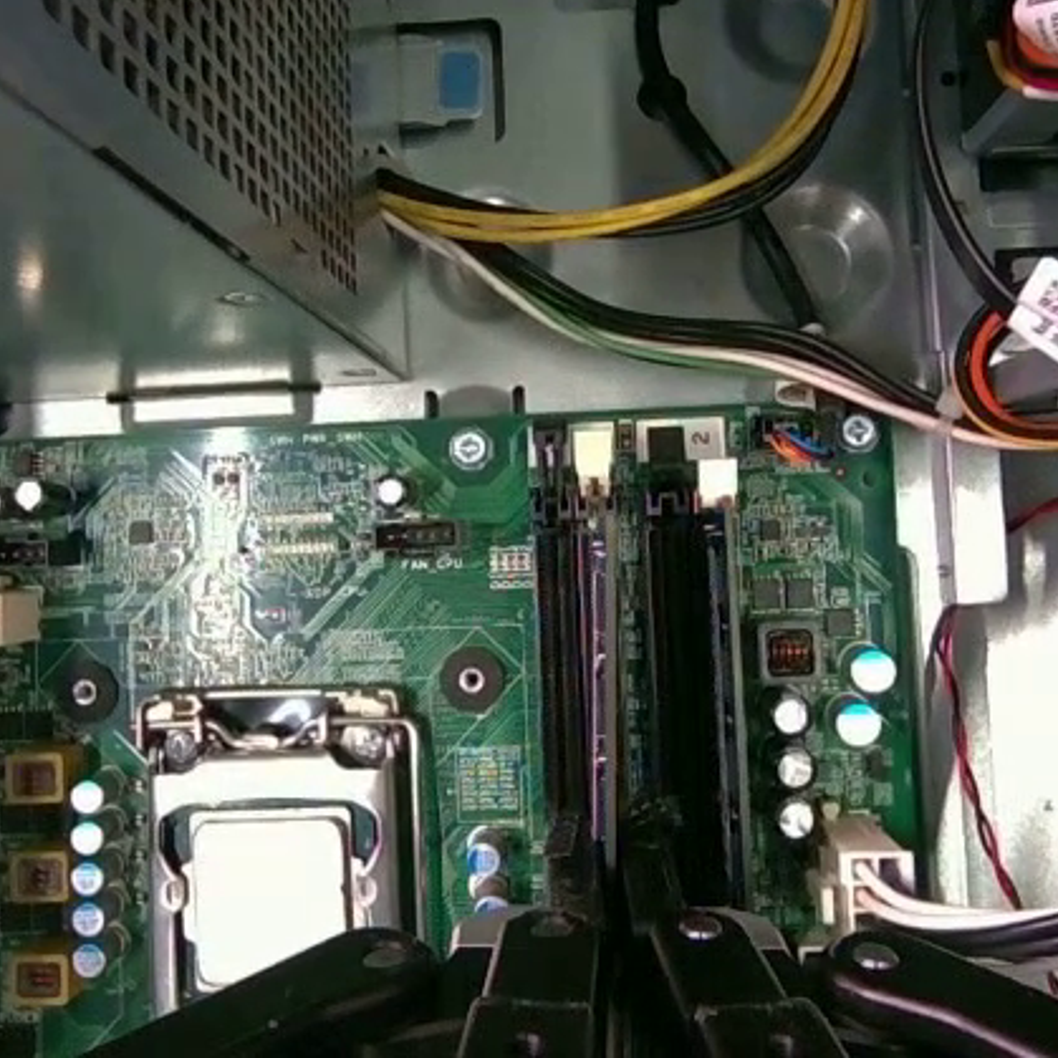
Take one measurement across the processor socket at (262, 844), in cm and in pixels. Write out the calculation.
Real size ≈ 4.9 cm
Opposite edges: (155, 852), (420, 834)
Apparent size = √((420 − 155)² + (852 − 834)²) = 266 px
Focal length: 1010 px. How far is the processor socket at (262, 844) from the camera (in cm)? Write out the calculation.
Depth = focal length × real size / apparent size = 1010 × 4.9 / 266 = 18.6 cm
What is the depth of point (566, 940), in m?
0.102
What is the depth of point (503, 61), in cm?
20.8
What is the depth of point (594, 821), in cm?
16.3
